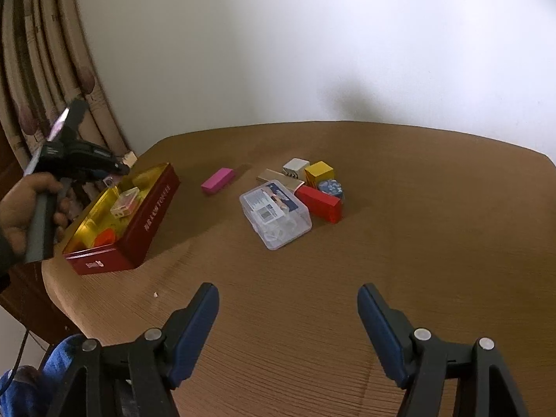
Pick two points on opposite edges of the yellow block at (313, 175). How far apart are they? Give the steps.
Physical span ~ 4.3 cm
Edges: (305, 181), (330, 166)
Apparent span = sqrt((330 - 305)**2 + (181 - 166)**2) = 29 px
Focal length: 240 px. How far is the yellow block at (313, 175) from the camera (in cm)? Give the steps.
Distance = focal length * physical span / apparent span = 240 * 4.3 / 29 = 35.6 cm
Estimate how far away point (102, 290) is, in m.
0.28
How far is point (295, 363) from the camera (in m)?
0.19
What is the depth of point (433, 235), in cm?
25.8
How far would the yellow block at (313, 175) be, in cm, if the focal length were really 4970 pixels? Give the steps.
Distance = focal length * physical span / apparent span = 4970 * 4.3 / 29 = 736.9 cm
